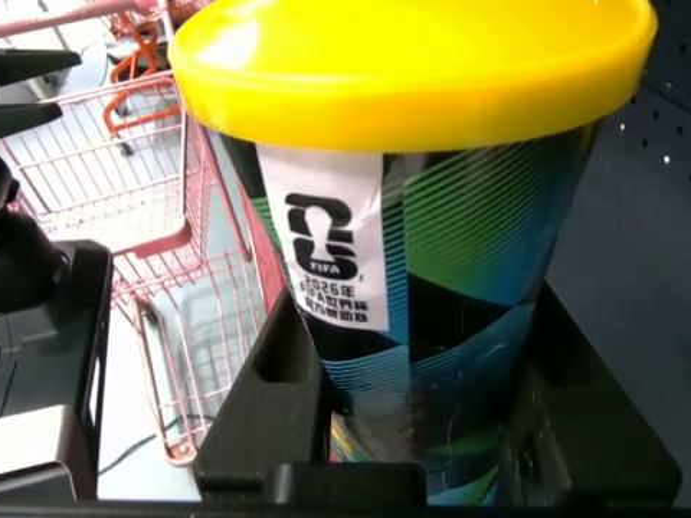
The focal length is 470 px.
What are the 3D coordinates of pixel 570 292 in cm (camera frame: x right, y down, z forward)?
(14.1, 2.1, 28.7)

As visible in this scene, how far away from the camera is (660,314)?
0.269 metres

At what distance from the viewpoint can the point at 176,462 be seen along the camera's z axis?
1112 millimetres

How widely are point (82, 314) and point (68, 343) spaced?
0.109 feet

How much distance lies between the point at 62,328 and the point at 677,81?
56.5cm

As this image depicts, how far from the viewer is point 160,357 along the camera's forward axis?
4.448ft

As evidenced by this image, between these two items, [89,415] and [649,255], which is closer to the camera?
[649,255]

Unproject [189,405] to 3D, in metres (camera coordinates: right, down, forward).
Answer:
(-0.407, 0.381, 1.240)

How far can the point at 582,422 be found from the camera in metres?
0.072

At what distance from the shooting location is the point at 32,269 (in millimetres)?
458

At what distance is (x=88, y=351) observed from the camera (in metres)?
0.455

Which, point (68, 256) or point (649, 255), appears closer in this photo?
point (649, 255)

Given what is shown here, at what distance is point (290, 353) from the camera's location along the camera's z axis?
9.1 centimetres

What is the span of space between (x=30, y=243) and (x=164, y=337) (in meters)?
0.992

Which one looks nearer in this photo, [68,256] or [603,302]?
[603,302]

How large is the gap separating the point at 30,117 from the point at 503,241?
384 millimetres

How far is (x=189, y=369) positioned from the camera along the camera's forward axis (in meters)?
1.312

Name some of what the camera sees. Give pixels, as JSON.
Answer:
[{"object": "can", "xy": [413, 216]}, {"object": "pink cart", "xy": [127, 216]}]
